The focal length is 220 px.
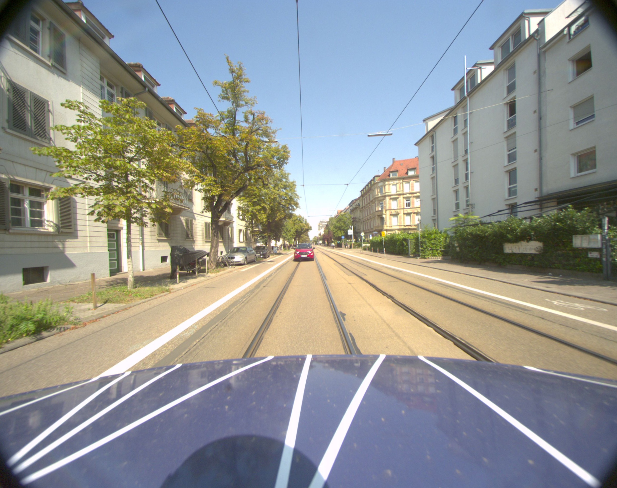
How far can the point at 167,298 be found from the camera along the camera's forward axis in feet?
23.8

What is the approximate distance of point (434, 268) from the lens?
13.8m

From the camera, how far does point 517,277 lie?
946cm

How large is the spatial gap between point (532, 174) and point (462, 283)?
13265 millimetres

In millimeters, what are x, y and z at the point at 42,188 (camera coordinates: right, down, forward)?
(-9901, -2141, 8045)

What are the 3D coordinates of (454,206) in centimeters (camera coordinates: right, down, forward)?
(1591, -438, 2378)

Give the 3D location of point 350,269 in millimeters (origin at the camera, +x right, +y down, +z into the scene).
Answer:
(2589, 1452, 13889)

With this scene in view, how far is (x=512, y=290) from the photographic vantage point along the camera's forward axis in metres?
7.86

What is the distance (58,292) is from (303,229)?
66.8 metres

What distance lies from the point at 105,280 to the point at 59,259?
2.14 meters

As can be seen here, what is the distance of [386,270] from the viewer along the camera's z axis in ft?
42.2

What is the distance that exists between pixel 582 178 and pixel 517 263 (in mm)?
7668

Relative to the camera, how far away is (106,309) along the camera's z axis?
5.93 meters

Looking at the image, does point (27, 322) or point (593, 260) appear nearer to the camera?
point (27, 322)

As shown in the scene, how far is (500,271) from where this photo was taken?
1116cm

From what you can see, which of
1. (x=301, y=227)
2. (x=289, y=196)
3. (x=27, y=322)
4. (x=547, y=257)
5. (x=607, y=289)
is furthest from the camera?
(x=301, y=227)

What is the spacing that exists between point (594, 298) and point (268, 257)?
972 inches

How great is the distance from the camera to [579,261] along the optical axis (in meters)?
8.06

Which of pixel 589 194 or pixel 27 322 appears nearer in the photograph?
pixel 27 322

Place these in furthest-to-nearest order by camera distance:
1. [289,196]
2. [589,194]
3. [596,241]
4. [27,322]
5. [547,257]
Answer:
[289,196] → [589,194] → [547,257] → [596,241] → [27,322]

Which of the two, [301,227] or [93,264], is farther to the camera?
[301,227]

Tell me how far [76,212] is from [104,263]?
254 cm

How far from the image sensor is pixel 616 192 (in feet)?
32.8
